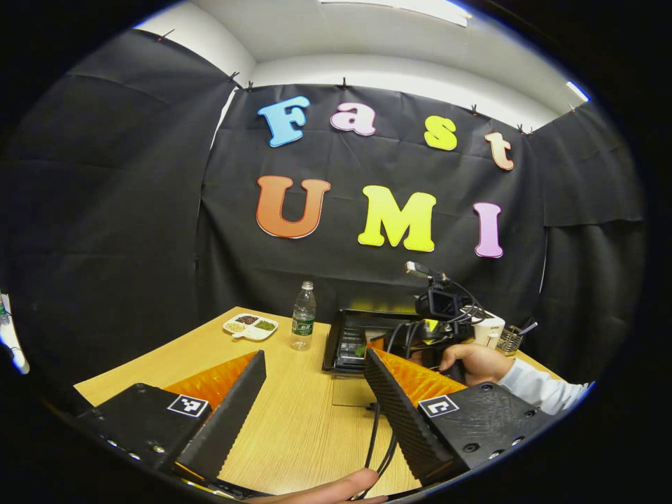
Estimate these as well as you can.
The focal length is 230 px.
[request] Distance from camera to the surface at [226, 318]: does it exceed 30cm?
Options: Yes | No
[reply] Yes
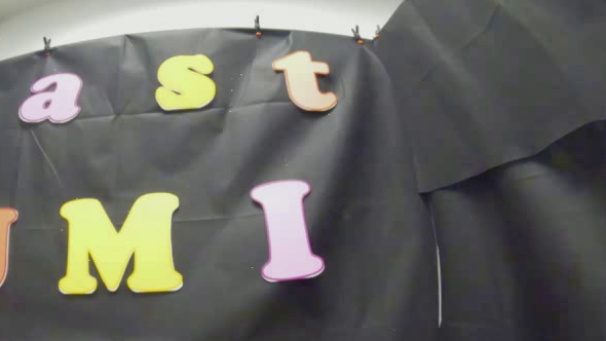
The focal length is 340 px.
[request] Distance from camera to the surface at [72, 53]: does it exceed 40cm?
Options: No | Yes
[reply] Yes
